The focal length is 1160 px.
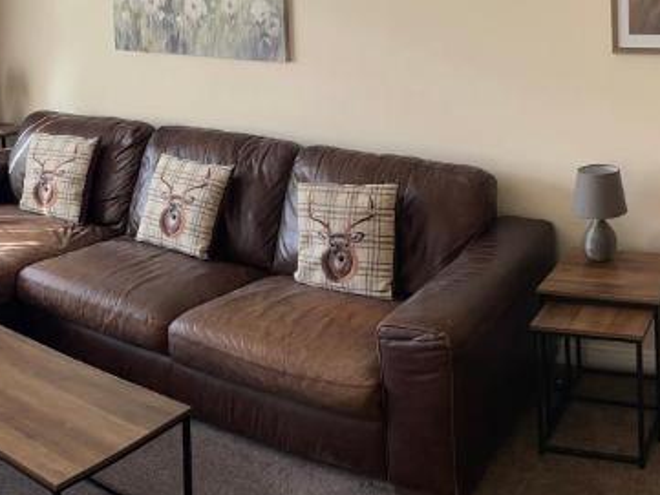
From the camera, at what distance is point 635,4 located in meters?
4.11

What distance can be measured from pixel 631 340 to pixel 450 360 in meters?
0.60

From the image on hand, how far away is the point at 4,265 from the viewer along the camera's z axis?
14.0ft

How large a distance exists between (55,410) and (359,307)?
1.23 m

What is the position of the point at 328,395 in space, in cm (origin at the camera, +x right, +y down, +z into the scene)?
(-1, 43, 347)

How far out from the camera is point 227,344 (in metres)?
3.69

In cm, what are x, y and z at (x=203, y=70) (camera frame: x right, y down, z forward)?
(-56, -78, 509)

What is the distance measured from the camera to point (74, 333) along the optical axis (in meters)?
4.17

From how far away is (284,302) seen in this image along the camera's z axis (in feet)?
13.0

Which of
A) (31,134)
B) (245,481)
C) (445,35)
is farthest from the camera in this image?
(31,134)

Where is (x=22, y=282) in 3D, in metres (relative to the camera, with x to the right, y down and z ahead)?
(-1.16, 0.13, 4.26)

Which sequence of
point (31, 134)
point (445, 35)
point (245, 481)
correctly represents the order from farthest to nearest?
point (31, 134), point (445, 35), point (245, 481)

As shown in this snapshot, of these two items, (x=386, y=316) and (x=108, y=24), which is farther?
(x=108, y=24)

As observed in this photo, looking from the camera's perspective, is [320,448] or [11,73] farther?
[11,73]

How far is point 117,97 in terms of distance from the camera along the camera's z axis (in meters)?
5.46

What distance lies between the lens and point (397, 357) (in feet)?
11.0

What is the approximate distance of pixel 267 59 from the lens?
485 cm

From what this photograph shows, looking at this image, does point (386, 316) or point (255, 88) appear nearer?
point (386, 316)

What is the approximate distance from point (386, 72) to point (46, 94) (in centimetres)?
208

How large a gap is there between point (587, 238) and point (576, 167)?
320 millimetres

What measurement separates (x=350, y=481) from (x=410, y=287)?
0.84 metres

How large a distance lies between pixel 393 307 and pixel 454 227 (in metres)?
0.38

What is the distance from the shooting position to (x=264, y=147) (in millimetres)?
4644
